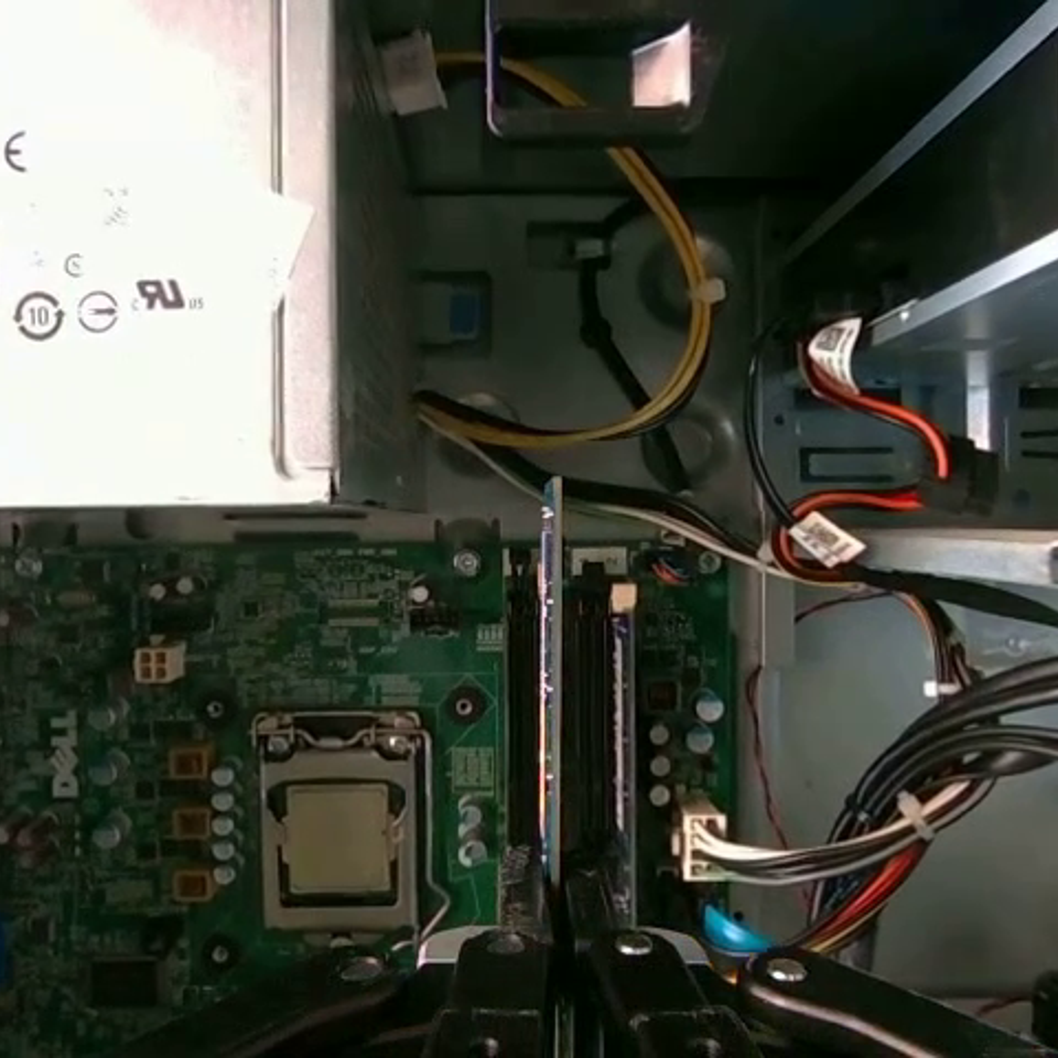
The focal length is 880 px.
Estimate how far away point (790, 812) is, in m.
0.282
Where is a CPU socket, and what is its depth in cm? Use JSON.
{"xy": [342, 772], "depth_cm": 26.0}
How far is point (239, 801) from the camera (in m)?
0.264
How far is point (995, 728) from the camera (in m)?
0.204
